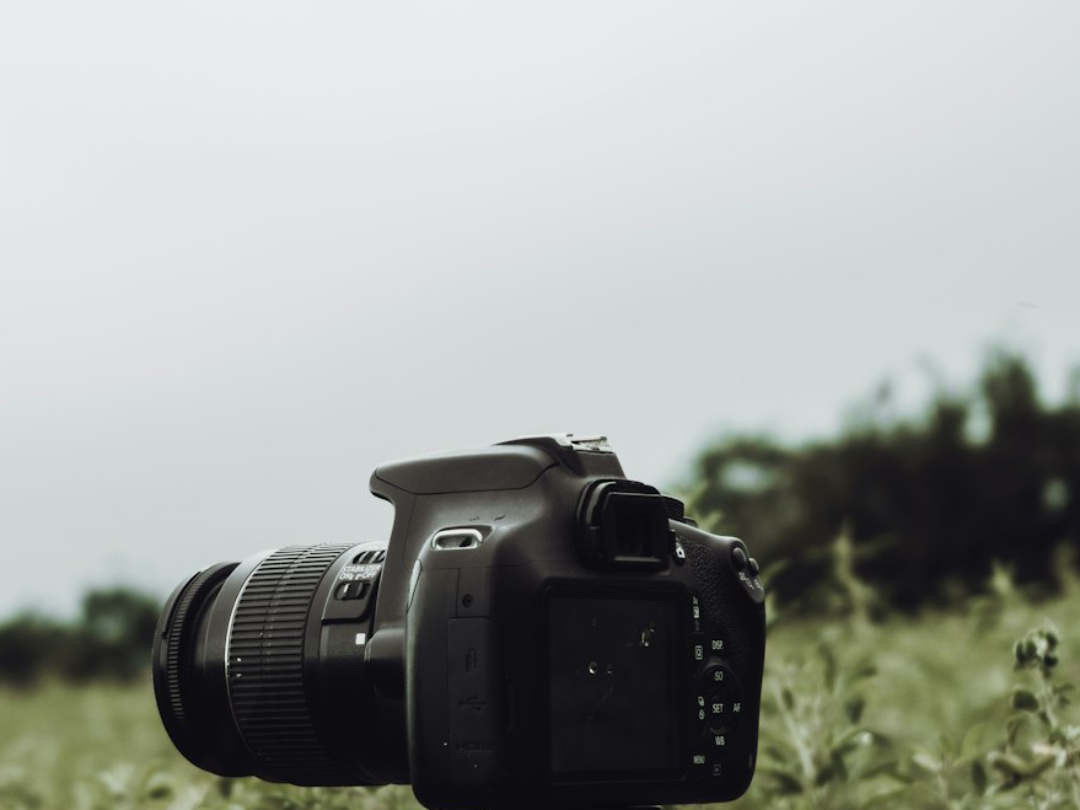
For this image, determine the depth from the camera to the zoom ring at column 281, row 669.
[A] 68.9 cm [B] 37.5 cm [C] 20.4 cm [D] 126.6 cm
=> [A]
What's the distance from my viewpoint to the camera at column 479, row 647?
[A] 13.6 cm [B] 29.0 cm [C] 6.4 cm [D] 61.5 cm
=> [D]
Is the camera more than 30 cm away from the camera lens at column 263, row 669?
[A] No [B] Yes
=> [B]
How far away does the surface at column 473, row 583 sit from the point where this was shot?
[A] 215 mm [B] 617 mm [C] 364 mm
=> [B]
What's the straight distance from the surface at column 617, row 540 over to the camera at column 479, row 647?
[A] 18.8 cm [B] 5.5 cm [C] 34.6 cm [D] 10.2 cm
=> [B]
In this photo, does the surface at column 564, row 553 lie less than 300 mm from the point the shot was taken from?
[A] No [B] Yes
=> [A]
